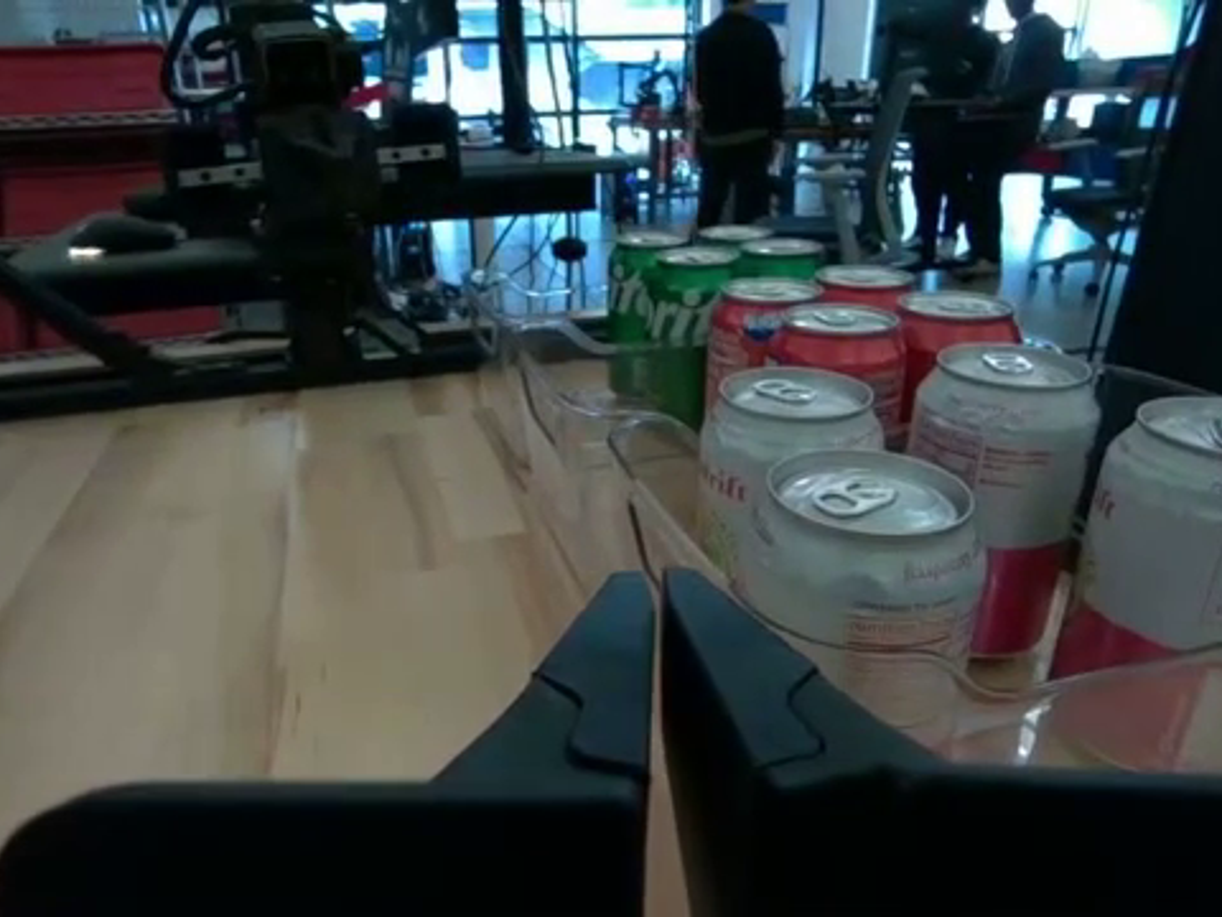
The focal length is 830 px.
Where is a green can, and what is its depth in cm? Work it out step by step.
Position in the image: (785, 258)
Endpoints: (739, 261), (823, 261)
Size in the image = 823 - 739 = 84 px
Actual size ≈ 5.8 cm
Distance = focal length * actual size / size in the image = 830 * 5.8 / 84 = 57.3 cm
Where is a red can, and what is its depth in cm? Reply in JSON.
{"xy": [841, 340], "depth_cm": 37.5}
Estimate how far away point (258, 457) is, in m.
0.589
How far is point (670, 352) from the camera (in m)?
0.549
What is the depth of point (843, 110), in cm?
370.0
